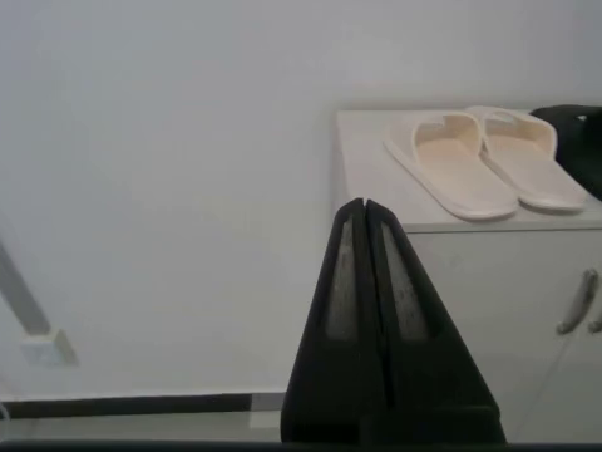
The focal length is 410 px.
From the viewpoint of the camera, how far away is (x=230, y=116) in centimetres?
62.1

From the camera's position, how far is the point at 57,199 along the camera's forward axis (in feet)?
2.27

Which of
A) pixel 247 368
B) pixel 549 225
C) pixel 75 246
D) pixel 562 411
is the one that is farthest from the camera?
pixel 247 368

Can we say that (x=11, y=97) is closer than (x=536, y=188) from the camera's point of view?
No

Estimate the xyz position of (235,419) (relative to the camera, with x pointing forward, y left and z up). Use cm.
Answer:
(101.1, 16.3, -48.3)

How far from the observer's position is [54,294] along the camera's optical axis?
807 mm

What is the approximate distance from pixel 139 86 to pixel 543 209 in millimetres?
547

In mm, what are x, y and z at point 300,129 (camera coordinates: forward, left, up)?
(635, 1, 149)

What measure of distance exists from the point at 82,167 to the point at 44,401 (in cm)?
65.6

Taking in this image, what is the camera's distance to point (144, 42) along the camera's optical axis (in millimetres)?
565

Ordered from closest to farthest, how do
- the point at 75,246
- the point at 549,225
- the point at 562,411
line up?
1. the point at 549,225
2. the point at 562,411
3. the point at 75,246

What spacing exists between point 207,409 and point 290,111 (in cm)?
78.1

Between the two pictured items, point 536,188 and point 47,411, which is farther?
point 47,411

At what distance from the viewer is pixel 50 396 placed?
988 millimetres

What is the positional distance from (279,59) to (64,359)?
774 millimetres

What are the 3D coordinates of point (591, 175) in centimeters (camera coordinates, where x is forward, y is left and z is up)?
(41.5, -31.5, 5.5)

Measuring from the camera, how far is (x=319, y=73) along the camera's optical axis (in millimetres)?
589

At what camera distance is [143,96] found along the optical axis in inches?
23.75

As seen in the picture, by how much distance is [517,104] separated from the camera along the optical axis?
0.62 m

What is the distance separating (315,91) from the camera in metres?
0.60

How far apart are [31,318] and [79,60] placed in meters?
0.53

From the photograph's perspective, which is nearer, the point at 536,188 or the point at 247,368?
the point at 536,188

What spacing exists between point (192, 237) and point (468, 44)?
54.7 cm
